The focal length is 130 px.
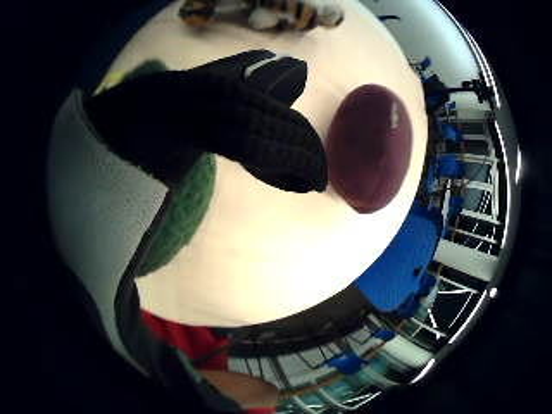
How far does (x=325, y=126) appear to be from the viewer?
0.394 ft

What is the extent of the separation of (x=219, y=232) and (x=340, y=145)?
12.8 cm

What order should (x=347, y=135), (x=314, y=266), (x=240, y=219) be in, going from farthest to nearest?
(x=314, y=266)
(x=240, y=219)
(x=347, y=135)

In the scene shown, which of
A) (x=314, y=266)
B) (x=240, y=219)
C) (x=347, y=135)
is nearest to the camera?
(x=347, y=135)

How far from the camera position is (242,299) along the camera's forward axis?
135mm

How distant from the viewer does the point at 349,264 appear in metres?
0.194

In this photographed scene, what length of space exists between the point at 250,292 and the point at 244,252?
6.2cm

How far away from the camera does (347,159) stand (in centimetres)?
8.7

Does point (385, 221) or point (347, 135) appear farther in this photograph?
point (385, 221)

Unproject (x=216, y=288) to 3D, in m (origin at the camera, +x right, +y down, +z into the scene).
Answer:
(-0.074, 0.104, 0.122)

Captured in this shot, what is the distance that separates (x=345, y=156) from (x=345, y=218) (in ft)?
0.340

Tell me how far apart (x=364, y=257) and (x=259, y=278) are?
0.202 metres

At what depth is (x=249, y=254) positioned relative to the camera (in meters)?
0.128

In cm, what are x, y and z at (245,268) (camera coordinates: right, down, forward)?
(-3.8, 7.6, 12.9)

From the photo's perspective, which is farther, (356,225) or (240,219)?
(356,225)

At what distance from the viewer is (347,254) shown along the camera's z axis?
0.184 meters

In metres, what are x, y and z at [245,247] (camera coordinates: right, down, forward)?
(-0.035, 0.049, 0.125)

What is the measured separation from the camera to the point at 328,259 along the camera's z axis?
17.0cm

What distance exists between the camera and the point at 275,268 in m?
0.142

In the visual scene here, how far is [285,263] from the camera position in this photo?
0.145 m

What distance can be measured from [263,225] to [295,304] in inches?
6.04

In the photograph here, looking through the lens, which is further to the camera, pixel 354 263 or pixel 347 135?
pixel 354 263
